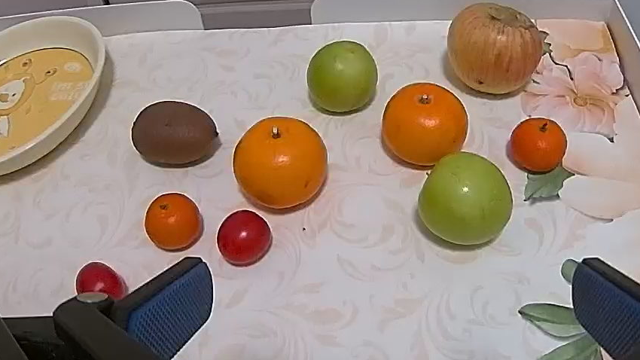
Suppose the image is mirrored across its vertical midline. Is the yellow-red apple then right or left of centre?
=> left
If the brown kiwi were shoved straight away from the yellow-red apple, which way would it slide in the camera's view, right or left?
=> left
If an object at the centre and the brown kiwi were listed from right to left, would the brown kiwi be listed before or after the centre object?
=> after
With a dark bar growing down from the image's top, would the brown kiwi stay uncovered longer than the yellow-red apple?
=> yes
